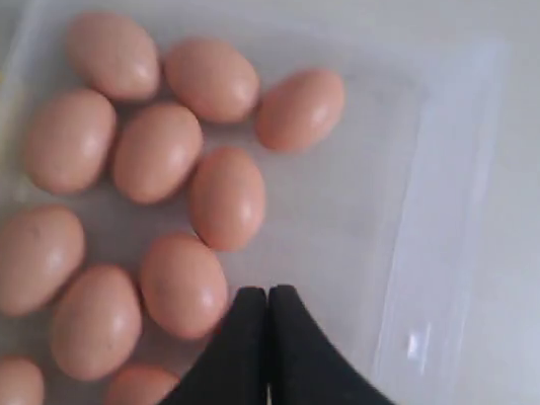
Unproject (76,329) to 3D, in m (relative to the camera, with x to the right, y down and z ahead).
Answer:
(-0.087, 0.057, 0.227)

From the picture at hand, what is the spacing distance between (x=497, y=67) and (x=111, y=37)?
0.827 ft

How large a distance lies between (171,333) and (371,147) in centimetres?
16.6

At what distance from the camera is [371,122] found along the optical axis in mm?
320

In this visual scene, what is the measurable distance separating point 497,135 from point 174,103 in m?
0.21

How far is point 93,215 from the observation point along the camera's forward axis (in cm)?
28.1

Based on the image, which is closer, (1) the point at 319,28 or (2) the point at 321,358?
(2) the point at 321,358

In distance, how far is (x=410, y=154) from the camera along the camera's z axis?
323mm

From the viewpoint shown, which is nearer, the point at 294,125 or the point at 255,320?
the point at 255,320

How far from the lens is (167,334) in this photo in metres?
0.27

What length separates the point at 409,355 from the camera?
309 millimetres

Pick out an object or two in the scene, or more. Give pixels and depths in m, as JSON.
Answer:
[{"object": "box floor", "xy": [342, 225], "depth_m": 0.309}, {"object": "egg", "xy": [182, 286], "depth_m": 0.238}]

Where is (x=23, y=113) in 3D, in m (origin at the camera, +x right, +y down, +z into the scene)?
(-0.132, -0.048, 0.265)

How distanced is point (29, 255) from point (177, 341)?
9.1 cm

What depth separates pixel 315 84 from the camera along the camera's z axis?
0.26 metres

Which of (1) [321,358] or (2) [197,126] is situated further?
(2) [197,126]

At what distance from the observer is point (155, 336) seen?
271mm

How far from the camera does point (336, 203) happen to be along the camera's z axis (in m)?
0.31
